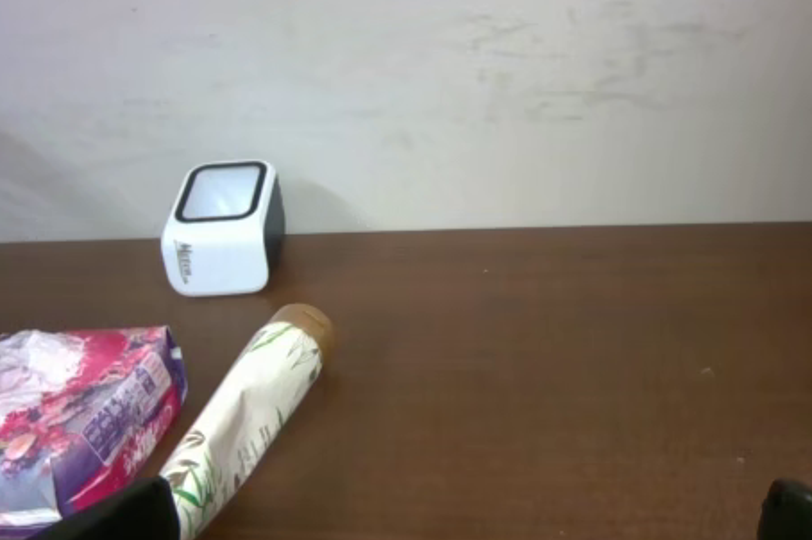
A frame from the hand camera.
fingertips—the pink packet distance? A rough figure will do. Write numbers in words.
Answer: Twenty-nine centimetres.
